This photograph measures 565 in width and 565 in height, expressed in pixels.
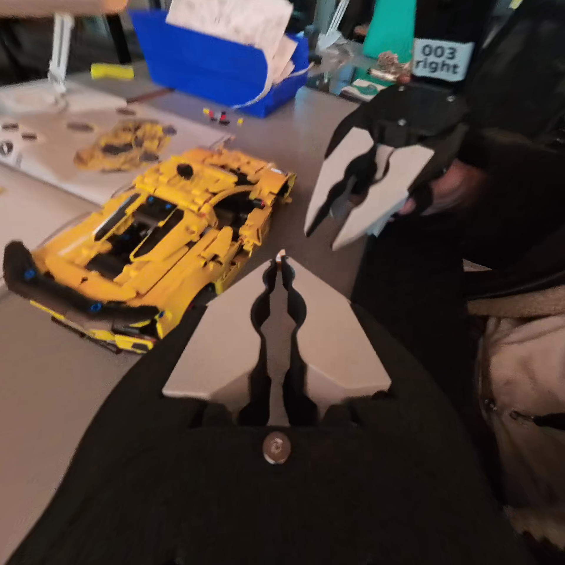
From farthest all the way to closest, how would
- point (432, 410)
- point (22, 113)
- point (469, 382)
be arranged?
point (22, 113)
point (469, 382)
point (432, 410)

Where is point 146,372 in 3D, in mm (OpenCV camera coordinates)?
(-40, 26, 69)

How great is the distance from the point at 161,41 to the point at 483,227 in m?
0.62

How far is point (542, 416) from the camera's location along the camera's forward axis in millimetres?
176

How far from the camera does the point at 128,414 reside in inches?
2.33

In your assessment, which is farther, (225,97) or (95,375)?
(225,97)

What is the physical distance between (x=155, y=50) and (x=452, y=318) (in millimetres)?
663

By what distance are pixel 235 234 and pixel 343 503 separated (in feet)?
0.66

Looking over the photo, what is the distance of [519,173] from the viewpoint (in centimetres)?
24.7

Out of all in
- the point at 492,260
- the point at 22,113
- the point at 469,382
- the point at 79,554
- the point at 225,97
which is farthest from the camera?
the point at 225,97

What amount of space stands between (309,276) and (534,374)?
23.0 centimetres

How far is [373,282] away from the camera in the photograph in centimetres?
22.8

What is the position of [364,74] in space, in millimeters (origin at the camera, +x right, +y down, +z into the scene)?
(306, -777, 884)

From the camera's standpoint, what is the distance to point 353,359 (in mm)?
73

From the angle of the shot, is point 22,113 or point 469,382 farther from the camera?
point 22,113

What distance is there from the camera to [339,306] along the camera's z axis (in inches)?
3.75

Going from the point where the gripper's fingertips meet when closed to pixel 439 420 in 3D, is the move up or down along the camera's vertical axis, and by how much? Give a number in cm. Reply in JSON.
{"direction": "down", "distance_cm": 4.8}

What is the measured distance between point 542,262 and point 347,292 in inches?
7.51

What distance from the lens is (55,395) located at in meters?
0.15

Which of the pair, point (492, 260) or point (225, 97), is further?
point (225, 97)

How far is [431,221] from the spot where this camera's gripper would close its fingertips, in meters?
0.25

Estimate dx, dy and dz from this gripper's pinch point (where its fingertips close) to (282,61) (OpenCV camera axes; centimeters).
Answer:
(-0.1, -44.4, 33.8)

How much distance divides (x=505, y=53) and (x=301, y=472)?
4.439 ft

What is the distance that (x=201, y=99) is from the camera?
50.3 centimetres

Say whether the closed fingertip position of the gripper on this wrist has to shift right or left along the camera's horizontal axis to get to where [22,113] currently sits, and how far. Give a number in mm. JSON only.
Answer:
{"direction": "left", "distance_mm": 381}

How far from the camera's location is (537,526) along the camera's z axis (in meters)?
0.14

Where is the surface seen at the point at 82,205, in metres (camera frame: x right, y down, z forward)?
(-0.208, -0.080, 0.246)
